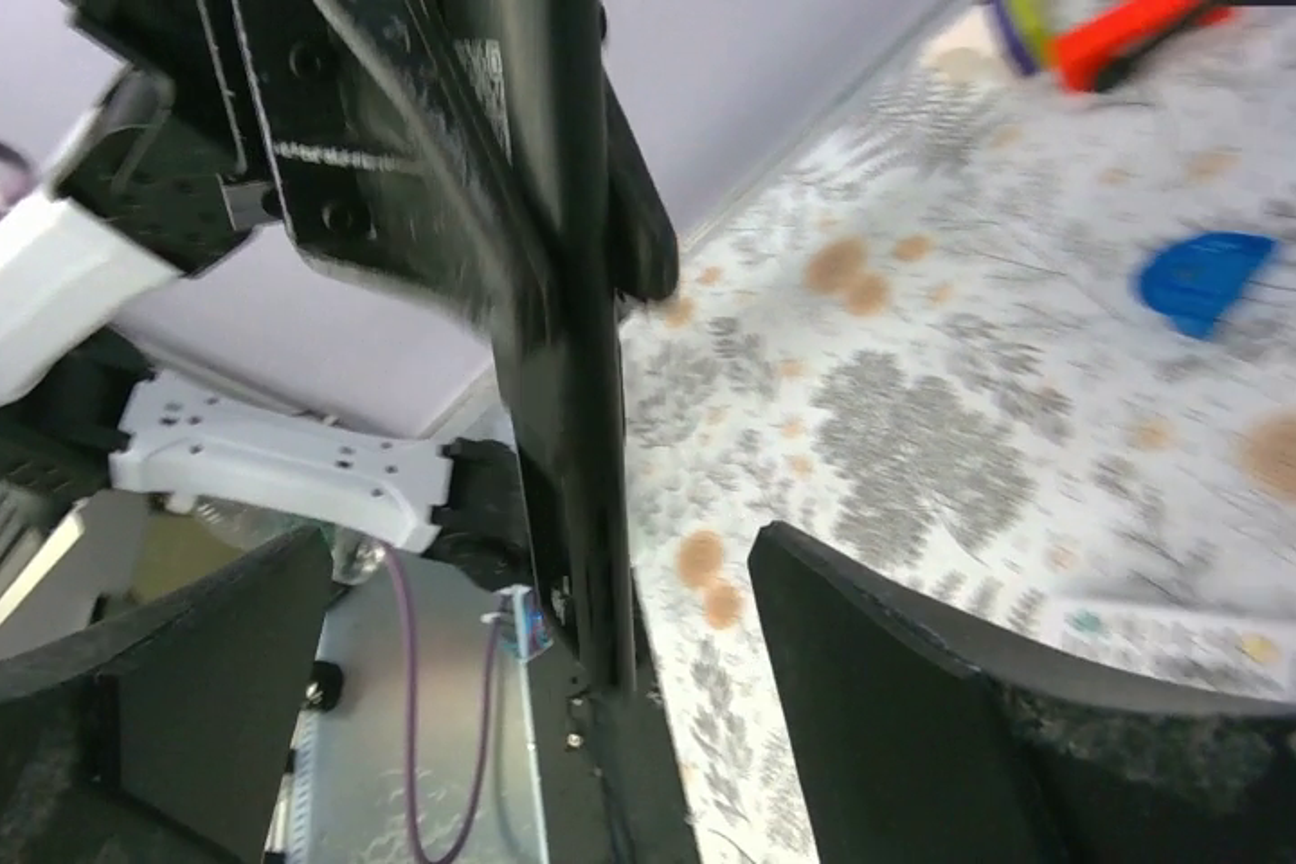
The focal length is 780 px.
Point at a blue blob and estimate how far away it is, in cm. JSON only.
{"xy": [1196, 278], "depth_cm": 34.6}
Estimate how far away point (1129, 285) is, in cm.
37.9
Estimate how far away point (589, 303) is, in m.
0.120
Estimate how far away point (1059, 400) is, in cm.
38.3
